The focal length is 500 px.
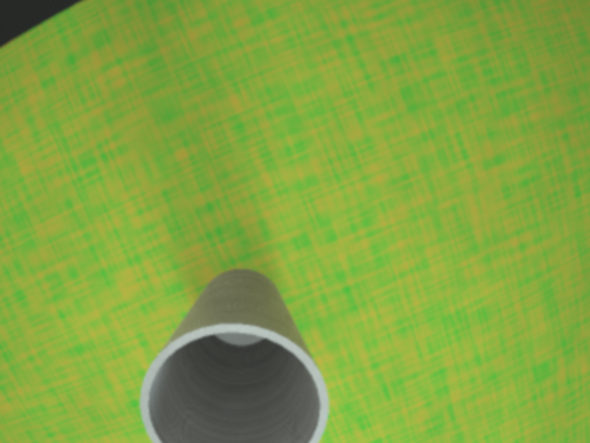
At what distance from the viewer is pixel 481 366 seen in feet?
0.966

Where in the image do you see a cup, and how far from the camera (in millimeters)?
(235, 386), 233 millimeters

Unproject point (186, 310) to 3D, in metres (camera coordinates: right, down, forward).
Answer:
(-0.061, 0.050, 0.273)

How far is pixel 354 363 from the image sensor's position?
28.7 centimetres

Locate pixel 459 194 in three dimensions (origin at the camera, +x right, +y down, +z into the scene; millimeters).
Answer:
(94, -16, 276)

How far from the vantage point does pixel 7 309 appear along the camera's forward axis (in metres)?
0.265

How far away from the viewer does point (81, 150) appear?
0.836 ft

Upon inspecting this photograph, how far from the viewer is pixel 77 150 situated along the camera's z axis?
255 millimetres

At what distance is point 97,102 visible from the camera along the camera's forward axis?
9.91 inches

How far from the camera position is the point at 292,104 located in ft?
0.856

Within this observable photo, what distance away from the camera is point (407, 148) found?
0.269m
